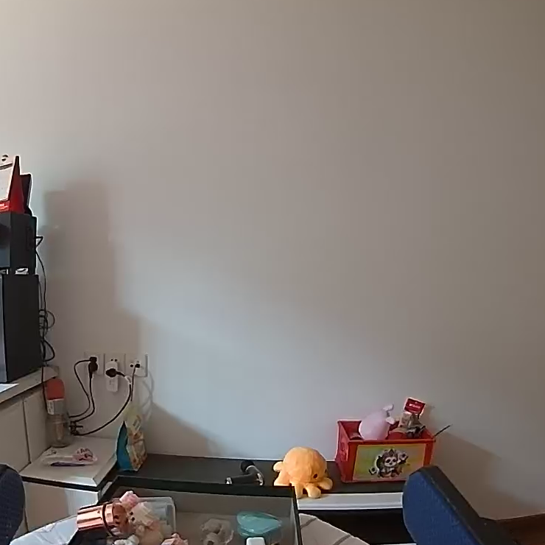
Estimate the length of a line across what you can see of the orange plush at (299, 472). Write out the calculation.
Actual size ~ 16.9 cm
Endpoints: (276, 472), (328, 472)
Apparent size = 328 - 276 = 52 px
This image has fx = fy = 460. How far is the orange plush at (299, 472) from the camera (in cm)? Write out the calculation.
Depth = focal length * actual size / apparent size = 460 * 16.9 / 52 = 149.5 cm
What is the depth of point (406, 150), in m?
1.530
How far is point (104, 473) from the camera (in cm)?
145.8
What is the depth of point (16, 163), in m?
1.438
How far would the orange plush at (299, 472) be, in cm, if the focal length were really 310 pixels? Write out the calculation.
Depth = focal length * actual size / apparent size = 310 * 16.9 / 52 = 100.8 cm
